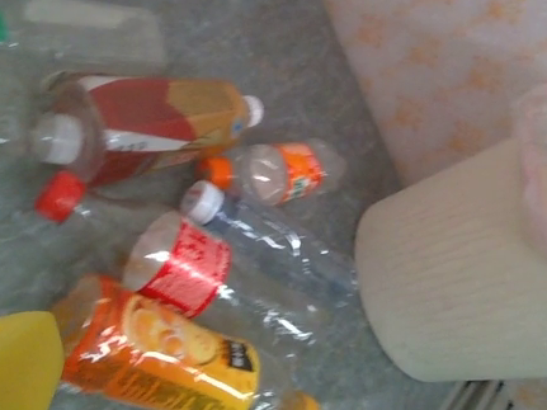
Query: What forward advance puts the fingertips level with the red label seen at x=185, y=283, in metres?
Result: 0.184 m.
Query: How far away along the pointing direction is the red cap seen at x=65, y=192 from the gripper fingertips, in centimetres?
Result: 18.7 cm.
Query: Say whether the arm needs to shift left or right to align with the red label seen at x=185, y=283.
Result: Left.
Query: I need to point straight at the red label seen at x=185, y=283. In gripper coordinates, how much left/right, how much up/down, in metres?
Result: 0.077 m to the left and 0.156 m down.
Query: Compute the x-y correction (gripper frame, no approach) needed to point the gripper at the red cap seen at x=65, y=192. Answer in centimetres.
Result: 14.5 cm to the left and 8.9 cm down.
